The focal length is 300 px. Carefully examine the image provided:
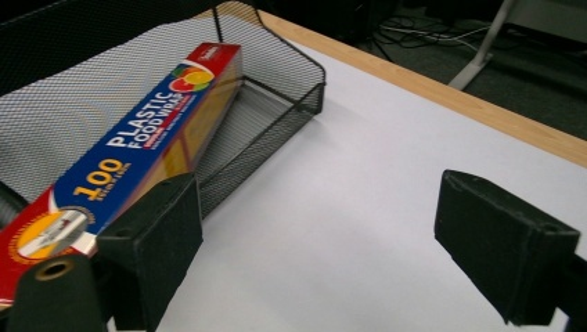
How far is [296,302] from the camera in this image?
0.834 feet

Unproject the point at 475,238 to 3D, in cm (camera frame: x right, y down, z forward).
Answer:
(4.9, 2.0, 8.0)

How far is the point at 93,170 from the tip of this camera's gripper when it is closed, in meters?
0.171

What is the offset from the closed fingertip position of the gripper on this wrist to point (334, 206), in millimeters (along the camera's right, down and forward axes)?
(34, 36, 199)

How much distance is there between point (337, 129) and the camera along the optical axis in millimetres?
380

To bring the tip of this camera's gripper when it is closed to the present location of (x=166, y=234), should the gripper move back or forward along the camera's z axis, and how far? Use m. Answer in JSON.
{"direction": "back", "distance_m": 0.039}

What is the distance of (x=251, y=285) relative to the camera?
10.36 inches

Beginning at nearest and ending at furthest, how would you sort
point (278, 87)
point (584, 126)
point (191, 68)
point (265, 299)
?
1. point (265, 299)
2. point (191, 68)
3. point (278, 87)
4. point (584, 126)

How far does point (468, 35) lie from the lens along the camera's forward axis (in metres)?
1.752

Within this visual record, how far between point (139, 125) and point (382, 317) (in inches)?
9.97

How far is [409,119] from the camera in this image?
1.272 feet

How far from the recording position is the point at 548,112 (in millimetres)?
1339

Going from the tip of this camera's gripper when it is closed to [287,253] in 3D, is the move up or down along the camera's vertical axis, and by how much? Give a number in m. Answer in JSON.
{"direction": "down", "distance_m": 0.076}

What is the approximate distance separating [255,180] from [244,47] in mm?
180

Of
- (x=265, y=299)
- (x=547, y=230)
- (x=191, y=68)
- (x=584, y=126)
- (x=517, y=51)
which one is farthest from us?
(x=517, y=51)

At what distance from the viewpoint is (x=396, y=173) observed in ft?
1.104

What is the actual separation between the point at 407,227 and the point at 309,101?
17.1 centimetres

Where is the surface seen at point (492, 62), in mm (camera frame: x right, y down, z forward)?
(1051, -543, 1575)

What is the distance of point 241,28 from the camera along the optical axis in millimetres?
370

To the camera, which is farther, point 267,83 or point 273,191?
point 267,83

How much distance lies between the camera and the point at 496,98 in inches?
55.06

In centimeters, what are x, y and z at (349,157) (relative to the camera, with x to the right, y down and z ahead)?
(6.6, -1.0, 35.2)

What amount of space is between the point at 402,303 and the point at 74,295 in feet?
0.846

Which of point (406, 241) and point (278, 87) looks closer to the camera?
point (406, 241)

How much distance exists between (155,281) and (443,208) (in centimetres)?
8.3

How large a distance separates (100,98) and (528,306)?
0.501m

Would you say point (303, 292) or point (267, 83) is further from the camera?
point (267, 83)
